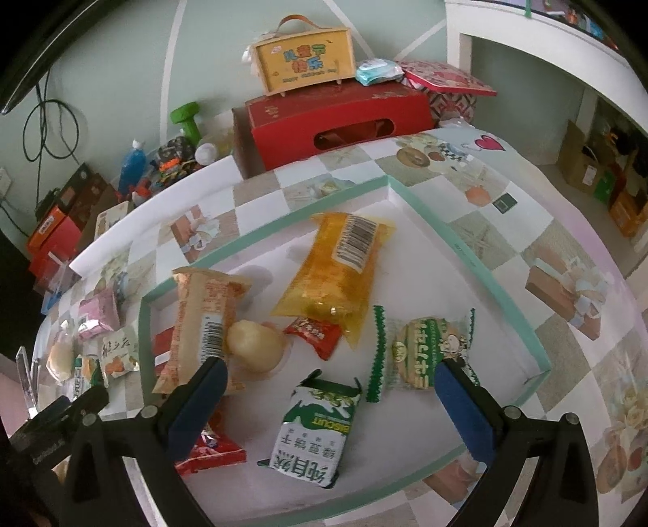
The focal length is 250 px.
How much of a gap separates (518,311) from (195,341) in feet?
0.724

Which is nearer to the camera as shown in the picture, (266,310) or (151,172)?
(266,310)

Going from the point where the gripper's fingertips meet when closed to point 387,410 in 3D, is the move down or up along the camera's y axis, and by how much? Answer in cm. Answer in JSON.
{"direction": "down", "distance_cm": 4.9}

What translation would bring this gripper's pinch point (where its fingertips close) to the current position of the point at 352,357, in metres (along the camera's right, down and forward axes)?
(0.017, 0.016, 0.048)

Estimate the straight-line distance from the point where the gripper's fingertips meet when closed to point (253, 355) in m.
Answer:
0.060

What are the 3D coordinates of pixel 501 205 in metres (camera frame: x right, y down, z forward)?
(0.187, -0.086, 0.212)

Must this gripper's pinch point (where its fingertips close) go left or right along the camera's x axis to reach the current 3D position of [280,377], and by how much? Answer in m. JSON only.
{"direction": "left", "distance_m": 0.037}

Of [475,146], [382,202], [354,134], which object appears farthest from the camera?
[354,134]

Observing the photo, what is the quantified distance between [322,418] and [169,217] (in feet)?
1.105

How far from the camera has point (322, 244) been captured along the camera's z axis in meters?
0.175

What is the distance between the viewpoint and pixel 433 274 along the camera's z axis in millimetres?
199

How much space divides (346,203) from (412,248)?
0.080 m

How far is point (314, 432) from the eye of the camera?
131 millimetres

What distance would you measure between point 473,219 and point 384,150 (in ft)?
0.525

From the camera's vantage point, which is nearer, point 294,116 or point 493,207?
point 493,207

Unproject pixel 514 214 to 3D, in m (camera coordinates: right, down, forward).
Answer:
(0.195, -0.075, 0.200)

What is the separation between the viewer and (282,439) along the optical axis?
131 millimetres

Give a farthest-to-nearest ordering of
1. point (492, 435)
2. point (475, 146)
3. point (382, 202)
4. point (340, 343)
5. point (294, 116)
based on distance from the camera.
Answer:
point (294, 116) > point (475, 146) > point (382, 202) > point (340, 343) > point (492, 435)

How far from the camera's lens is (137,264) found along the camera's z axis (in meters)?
0.269

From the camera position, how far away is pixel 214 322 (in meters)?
0.148

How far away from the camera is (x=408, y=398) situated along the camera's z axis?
15.5 cm

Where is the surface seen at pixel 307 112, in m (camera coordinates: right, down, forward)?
(-0.034, -0.282, 0.335)

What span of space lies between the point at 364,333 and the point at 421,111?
17.08 inches

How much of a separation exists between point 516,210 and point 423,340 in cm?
18.5

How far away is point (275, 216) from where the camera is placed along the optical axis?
10.49 inches

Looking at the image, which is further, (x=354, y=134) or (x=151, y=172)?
(x=151, y=172)

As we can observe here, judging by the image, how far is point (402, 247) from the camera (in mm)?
219
